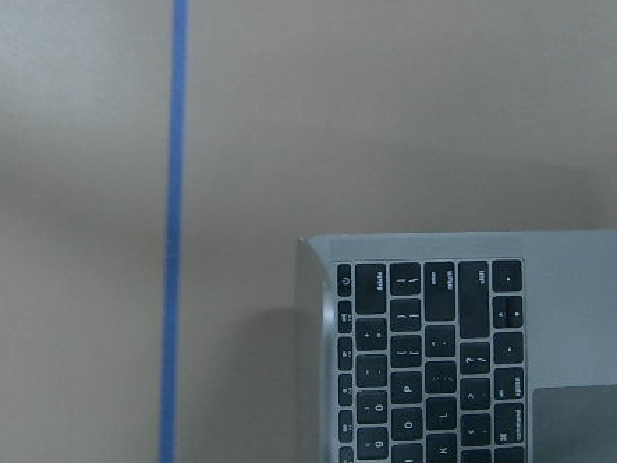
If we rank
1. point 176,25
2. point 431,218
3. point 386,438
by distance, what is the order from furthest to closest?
point 176,25 → point 431,218 → point 386,438

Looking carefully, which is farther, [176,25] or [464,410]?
[176,25]

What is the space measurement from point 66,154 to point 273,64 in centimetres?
15.6

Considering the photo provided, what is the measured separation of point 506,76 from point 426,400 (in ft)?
0.708

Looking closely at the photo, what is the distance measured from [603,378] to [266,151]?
235 mm

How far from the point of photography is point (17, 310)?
1.415 ft

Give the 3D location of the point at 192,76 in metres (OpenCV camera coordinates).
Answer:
(-0.078, -0.105, 0.431)

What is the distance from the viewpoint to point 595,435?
0.348m

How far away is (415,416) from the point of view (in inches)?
13.20

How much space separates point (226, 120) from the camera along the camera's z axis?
0.426 m

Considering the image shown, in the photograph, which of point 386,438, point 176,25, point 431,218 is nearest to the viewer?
point 386,438

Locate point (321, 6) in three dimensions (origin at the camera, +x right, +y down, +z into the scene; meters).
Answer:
(0.008, -0.152, 0.435)

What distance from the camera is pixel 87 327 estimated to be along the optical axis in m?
0.425

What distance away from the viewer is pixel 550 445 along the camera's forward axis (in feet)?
1.129

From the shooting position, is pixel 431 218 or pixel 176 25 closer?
pixel 431 218

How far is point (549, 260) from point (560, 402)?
7.4 centimetres

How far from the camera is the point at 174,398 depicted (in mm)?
412

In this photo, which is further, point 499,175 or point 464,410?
point 499,175

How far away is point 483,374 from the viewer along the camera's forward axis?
13.36 inches

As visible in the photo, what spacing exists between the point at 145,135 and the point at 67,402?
0.603 ft

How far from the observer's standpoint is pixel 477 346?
0.339 metres

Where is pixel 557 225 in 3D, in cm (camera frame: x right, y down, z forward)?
(15.5, -0.4, 41.0)

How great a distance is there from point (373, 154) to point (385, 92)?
4.2 centimetres
